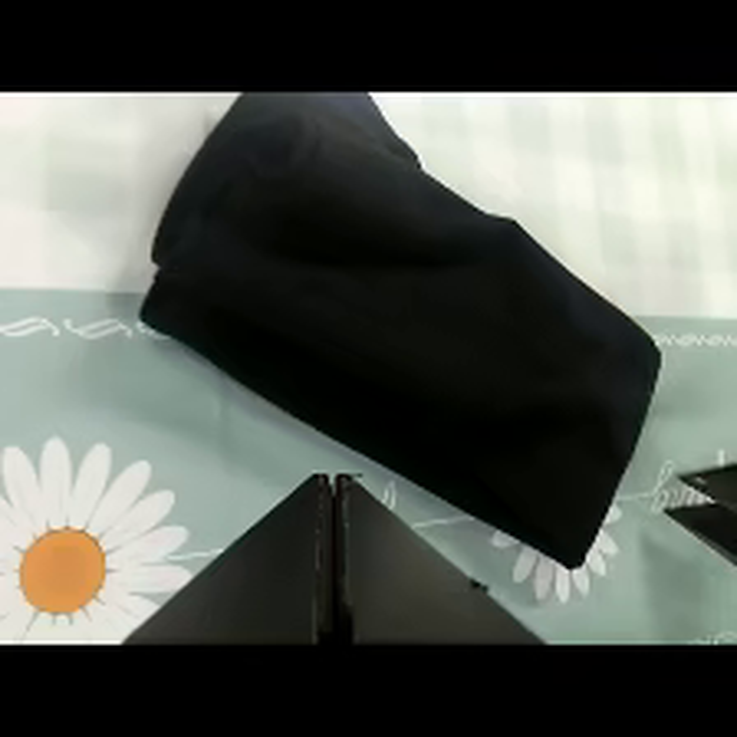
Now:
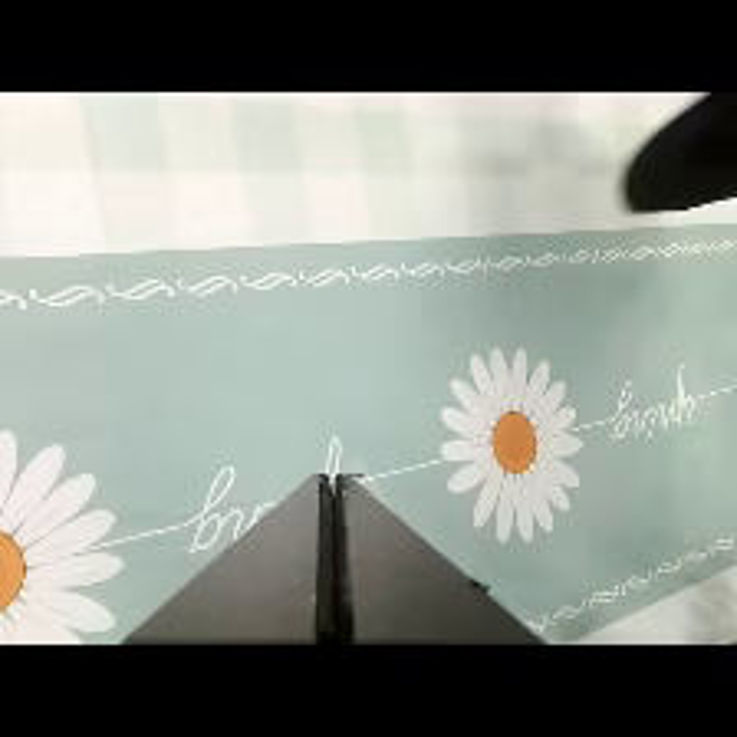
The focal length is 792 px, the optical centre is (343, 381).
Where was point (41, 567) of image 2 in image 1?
[118, 572]
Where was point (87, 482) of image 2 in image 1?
[167, 497]
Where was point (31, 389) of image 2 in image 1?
[127, 408]
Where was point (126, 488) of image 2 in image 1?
[201, 507]
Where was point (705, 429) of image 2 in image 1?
out of view
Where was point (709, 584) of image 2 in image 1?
out of view
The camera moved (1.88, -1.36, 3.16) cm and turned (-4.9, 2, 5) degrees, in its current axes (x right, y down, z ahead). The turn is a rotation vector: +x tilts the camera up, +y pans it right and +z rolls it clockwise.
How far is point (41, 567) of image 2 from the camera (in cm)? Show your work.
Match in image 1: (118, 572)
Lens distortion: small
Without the rotation = (118, 572) rotated by (4.9, -2, -5) degrees = (107, 523)
Disparity in x = 107 − 41 = 66 px
Pixels from centre = 107 − 343 = -236 px
Depth = (focal length × move right − pixels from centre × move ahead) / disparity = (792 × 1.88 − (-236) × 3.16) / 66 = (1488.96 − (-745.76)) / 66 = 2234.72 / 66 = 33.9 cm
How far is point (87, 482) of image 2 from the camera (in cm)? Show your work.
Match in image 1: (167, 497)
Lens distortion: small
Without the rotation = (167, 497) rotated by (4.9, -2, -5) degrees = (147, 445)
Disparity in x = 147 − 87 = 60 px
Pixels from centre = 147 − 343 = -196 px
Depth = (focal length × move right − pixels from centre × move ahead) / disparity = (792 × 1.88 − (-196) × 3.16) / 60 = (1488.96 − (-619.36)) / 60 = 2108.32 / 60 = 35.1 cm
